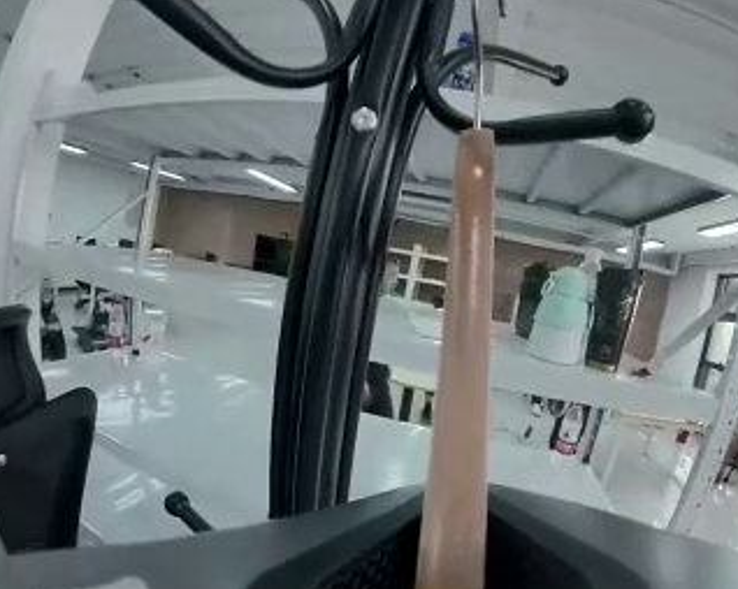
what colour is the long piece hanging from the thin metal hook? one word brown
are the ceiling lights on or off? they're on
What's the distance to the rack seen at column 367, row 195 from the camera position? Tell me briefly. Looks like 170 mm.
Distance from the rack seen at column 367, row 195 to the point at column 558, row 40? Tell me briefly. Roughly 1803 mm.
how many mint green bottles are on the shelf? just one
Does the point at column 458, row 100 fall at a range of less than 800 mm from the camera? yes
